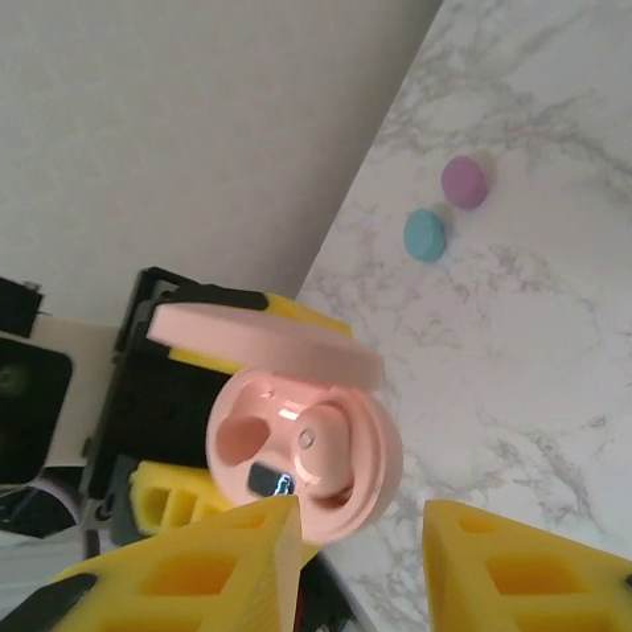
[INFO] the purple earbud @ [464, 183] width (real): 0.044 meters
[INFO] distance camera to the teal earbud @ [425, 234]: 0.558 meters
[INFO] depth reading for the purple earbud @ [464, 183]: 0.538 meters
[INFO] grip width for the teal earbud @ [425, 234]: 0.047 meters
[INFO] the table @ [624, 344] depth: 0.396 meters
